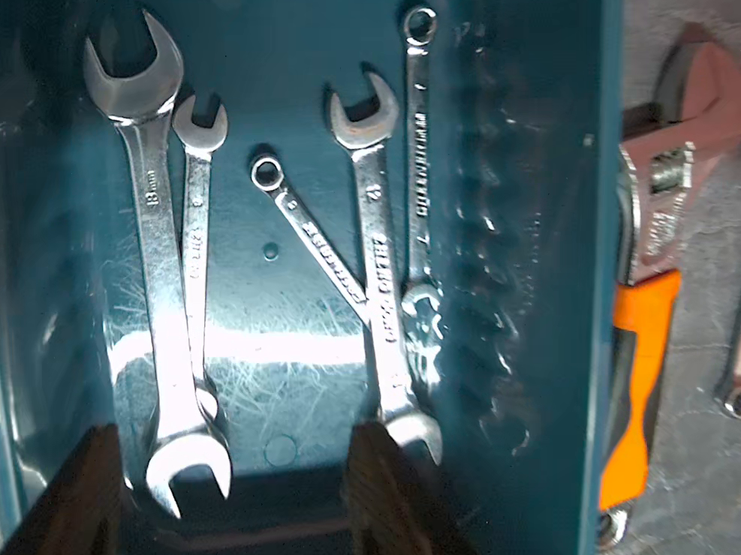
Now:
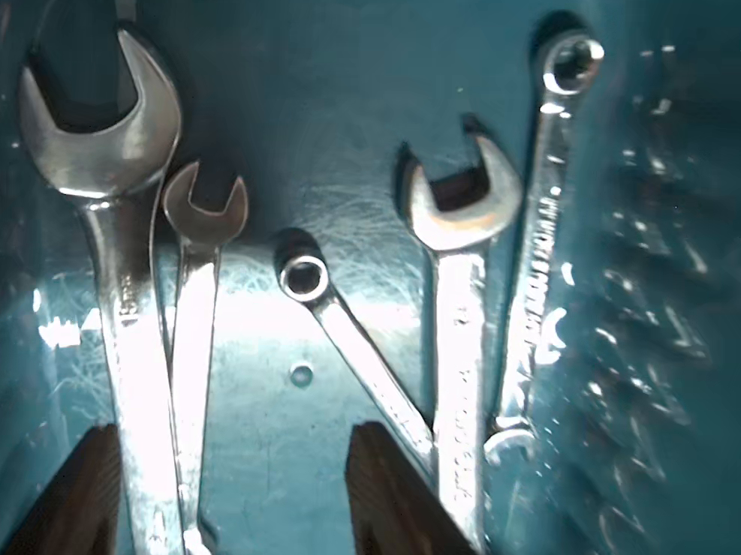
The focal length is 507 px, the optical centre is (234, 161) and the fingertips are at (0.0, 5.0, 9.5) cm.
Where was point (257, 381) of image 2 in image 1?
[241, 257]
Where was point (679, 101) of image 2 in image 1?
[486, 42]
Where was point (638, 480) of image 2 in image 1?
[516, 311]
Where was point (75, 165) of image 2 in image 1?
[118, 99]
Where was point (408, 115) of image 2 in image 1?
[325, 63]
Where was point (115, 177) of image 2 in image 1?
[142, 105]
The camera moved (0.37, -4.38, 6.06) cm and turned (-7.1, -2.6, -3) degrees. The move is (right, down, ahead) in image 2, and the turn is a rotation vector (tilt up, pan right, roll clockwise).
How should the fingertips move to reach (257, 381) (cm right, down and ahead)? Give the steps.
In image 1: (241, 257)
Lens distortion: small
Without the rotation = (241, 257) rotated by (7.1, 2.6, 3) degrees = (260, 194)
Shift in y = 194 - 381 = -187 px
Pixels from centre = 194 - 161 = 33 px
Depth = (focal length * move down - pixels from centre * move ahead) / shift = (507 * (-4.38) - 33 * 6.06) / (-187) = (-2220.66 - 199.98) / (-187) = -2420.64 / (-187) = 12.9 cm
Right of the camera ≈ 0.6 cm
Down from the camera ≈ 5.2 cm
From the fingertips = (right, down, depth) - fingertips = (0.6, 5.2, 12.9) - (0.0, 5.0, 9.5) = (0.6, 0.2, 3.4) cm
Is that point where the fingertips would close? no
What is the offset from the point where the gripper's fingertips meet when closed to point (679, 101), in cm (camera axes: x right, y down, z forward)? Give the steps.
In image 1: (486, 42)
Lens distortion: small
Without the rotation = (486, 42) rotated by (7.1, 2.6, 3) degrees = (533, -15)
Shift in x = 533 - 679 = -146 px
Pixels from centre = 533 - 234 = 299 px
Depth = (focal length * move right - pixels from centre * move ahead) / shift = (507 * 0.37 - 299 * 6.06) / (-146) = (187.59 - 1811.94) / (-146) = -1624.35 / (-146) = 11.1 cm
Right of the camera = (x - centre x) * depth / focal length = (679 - 234) * 11.1 / 507 = 9.7 cm
Down from the camera = (y - centre y) * depth / focal length = (101 - 161) * 11.1 / 507 = -1.3 cm
From the fingertips = (right, down, depth) - fingertips = (9.7, -1.3, 11.1) - (0.0, 5.0, 9.5) = (9.7, -6.3, 1.6) cm
Is that point where the fingertips would close? no
